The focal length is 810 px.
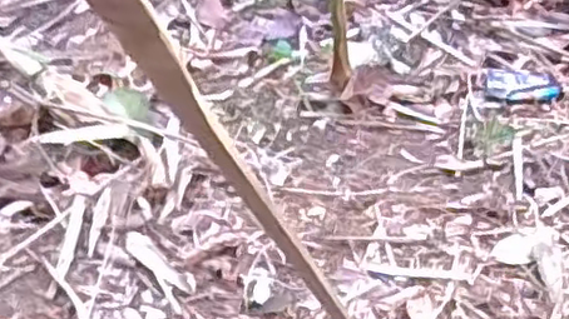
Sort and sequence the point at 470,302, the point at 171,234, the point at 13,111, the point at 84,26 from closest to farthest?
the point at 470,302
the point at 171,234
the point at 13,111
the point at 84,26

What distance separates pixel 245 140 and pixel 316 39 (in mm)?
221

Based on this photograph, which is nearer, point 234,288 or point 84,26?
point 234,288

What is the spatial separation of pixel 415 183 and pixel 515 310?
190mm

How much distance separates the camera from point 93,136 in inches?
35.99

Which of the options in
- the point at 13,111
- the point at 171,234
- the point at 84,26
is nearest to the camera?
the point at 171,234

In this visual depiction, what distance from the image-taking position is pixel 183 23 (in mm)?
1127

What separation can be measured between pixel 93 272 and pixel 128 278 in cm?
3.7

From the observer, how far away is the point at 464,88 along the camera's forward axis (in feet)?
3.321

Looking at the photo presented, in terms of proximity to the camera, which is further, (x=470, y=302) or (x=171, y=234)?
(x=171, y=234)

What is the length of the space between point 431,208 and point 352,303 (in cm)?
14.4

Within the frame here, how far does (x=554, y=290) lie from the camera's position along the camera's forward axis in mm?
736

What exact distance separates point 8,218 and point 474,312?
0.474 meters

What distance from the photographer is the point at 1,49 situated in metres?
1.058

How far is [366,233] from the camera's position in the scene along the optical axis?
0.813 meters

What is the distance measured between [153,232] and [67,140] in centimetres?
15.6

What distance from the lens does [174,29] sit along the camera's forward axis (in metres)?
1.119

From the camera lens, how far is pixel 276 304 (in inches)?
30.20

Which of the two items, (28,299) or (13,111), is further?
(13,111)

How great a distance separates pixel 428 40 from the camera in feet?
3.557

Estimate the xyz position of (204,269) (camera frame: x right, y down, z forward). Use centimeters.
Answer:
(-7.4, 10.6, 78.8)

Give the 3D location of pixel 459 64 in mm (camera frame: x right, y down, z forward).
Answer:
(227, -124, 1044)

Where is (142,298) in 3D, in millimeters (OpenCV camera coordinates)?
(-132, 132, 785)
